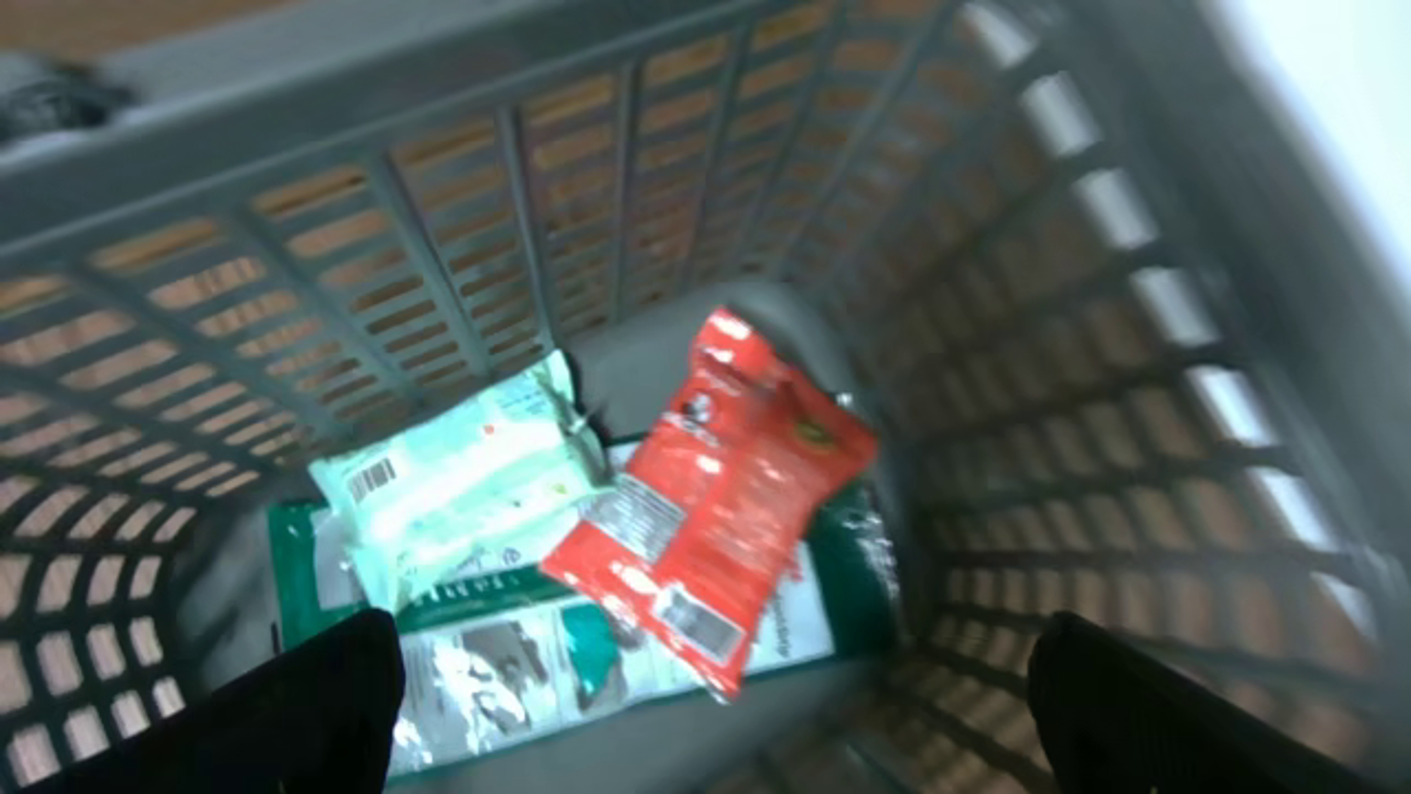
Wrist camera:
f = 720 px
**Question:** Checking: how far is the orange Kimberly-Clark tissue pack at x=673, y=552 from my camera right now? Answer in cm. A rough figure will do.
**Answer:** About 35 cm.

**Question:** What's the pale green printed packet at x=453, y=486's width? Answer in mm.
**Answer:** About 67 mm.

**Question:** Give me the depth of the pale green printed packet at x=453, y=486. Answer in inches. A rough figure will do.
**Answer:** About 13 in.

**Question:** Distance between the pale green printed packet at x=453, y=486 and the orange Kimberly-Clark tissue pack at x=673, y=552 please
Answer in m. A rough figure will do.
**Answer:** About 0.11 m.

